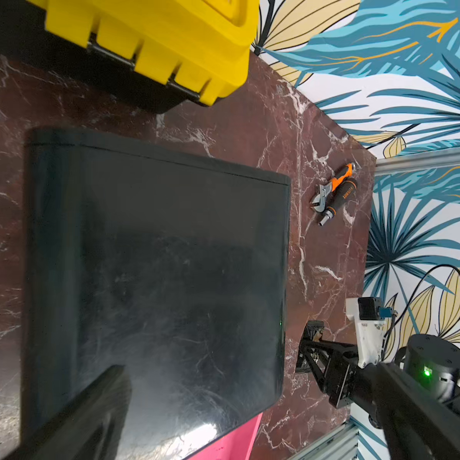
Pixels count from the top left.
Prompt: What lateral offset separates the yellow toolbox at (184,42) from the gripper's fingertips?
A. left 0.048m
B. right 0.048m
Response: A

Prompt: distance camera the yellow toolbox
A. 0.186m
B. 0.122m
Response: A

Prompt: Relative to the claw's center line in the wrist camera, how far up or down is the yellow toolbox?
A. down 0.117m
B. up 0.117m
Response: B

